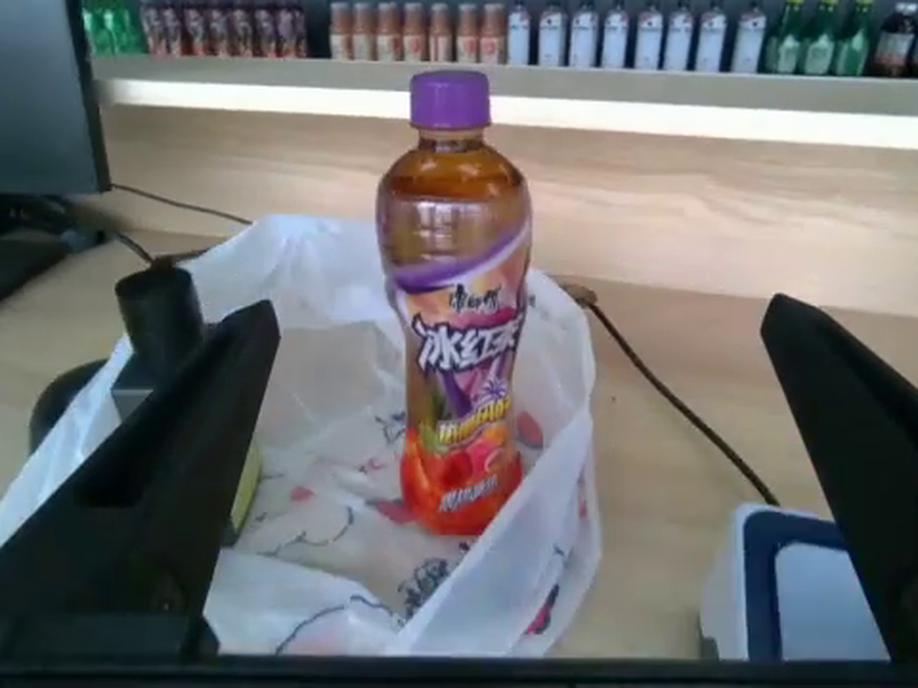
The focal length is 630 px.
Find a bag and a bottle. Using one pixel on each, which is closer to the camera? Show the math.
Bag: at (339, 581), depth ≈ 29.6 cm
Bottle: at (454, 213), depth ≈ 21.1 cm
Comparison: 21.1 < 29.6
Answer: bottle
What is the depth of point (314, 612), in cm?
28.1
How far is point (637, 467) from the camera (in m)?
0.364
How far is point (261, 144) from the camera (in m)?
0.593
